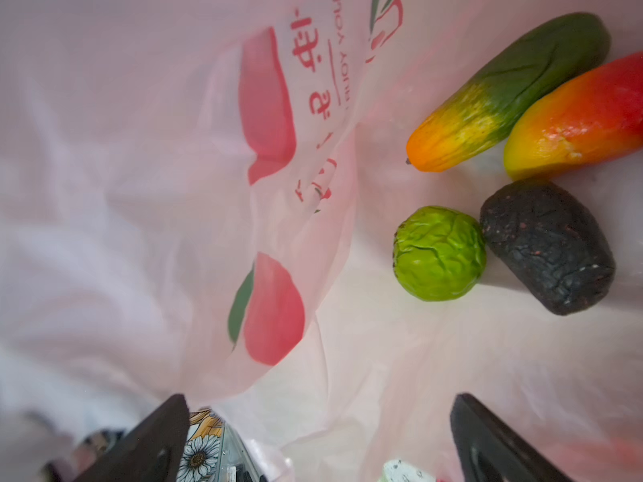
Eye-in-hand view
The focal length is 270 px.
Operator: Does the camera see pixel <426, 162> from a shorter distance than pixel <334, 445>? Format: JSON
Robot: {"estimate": true}
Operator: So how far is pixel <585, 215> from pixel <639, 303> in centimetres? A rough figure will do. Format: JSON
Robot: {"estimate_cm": 6}
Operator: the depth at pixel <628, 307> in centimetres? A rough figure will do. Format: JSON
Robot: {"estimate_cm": 16}
